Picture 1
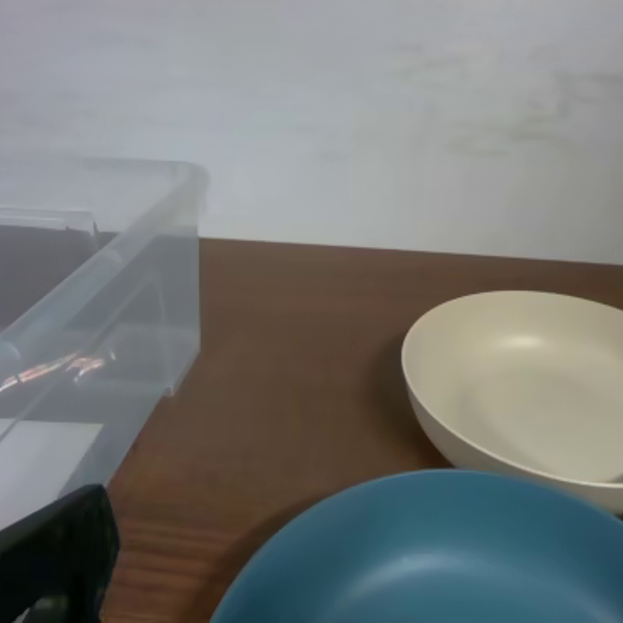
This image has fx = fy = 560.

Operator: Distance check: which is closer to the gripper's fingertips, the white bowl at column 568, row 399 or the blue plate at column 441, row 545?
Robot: the blue plate
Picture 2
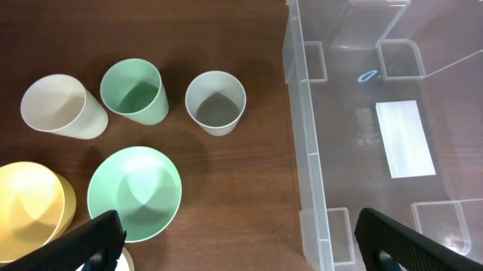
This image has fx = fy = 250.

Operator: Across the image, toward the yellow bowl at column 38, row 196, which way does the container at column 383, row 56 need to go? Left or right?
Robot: left
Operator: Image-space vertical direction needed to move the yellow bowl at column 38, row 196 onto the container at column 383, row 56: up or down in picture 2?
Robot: up
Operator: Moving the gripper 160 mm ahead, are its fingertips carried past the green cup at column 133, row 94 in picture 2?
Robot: no
